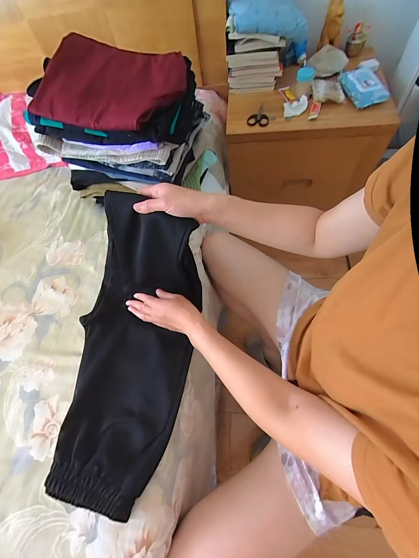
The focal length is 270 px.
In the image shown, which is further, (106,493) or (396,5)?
(396,5)

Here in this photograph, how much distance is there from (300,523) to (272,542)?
5.5 cm

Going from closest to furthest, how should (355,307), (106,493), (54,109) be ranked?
(355,307)
(106,493)
(54,109)

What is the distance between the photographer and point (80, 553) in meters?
0.430

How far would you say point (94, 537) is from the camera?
0.434 meters

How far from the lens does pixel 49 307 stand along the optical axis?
2.099 ft

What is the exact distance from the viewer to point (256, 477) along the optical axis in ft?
1.614

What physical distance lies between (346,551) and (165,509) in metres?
0.667

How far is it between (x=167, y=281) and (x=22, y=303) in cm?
38.7

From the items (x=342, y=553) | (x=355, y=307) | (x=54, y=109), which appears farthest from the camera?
(x=342, y=553)

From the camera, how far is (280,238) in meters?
0.481

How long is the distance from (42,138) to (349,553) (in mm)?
1323

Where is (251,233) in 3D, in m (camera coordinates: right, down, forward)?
(0.075, -0.082, 0.480)

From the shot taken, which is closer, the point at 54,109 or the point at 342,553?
the point at 54,109

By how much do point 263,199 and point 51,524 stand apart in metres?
1.058

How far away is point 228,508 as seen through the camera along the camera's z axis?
0.461m

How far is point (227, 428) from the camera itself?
870 mm

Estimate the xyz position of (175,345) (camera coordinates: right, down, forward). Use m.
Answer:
(-0.070, 0.138, 0.548)

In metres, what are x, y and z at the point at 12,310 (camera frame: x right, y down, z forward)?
(-0.481, 0.076, 0.648)

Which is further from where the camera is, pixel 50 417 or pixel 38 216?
pixel 38 216

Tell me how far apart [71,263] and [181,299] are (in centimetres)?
35.9

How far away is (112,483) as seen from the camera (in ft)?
1.433

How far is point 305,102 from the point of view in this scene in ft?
2.608
